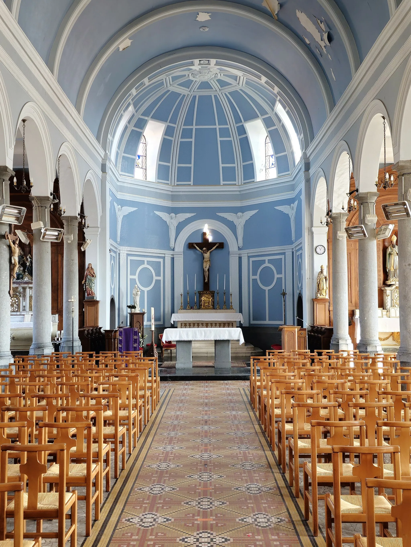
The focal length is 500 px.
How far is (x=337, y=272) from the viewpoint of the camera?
13695mm

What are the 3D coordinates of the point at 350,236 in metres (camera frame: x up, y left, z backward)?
(0.77, -3.04, -10.52)

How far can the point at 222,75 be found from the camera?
1938cm

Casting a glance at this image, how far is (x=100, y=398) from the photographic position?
4.81 m

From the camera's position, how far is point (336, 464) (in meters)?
3.11

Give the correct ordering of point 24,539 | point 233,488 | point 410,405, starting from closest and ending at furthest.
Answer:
point 24,539 < point 410,405 < point 233,488

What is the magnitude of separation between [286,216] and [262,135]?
3.90 metres

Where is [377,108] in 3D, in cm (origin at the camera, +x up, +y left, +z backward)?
(324, -338, -983)

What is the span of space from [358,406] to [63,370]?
14.5ft

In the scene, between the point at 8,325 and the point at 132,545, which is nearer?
the point at 132,545

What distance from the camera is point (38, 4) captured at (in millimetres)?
9641

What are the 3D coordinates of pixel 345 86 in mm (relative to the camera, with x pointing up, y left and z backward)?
(4602, -3441, -12328)

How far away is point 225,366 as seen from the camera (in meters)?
14.3

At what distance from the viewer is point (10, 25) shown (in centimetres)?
850

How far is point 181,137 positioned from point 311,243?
8693 millimetres

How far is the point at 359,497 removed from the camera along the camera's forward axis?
11.5 feet

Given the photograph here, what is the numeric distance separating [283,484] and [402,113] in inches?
253

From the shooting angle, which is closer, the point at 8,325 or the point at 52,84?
the point at 8,325

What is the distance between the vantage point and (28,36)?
9.61 m

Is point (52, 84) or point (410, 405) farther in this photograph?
point (52, 84)

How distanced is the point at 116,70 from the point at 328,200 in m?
7.49

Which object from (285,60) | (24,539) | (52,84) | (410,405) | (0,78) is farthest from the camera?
(285,60)

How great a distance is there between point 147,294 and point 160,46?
974 cm
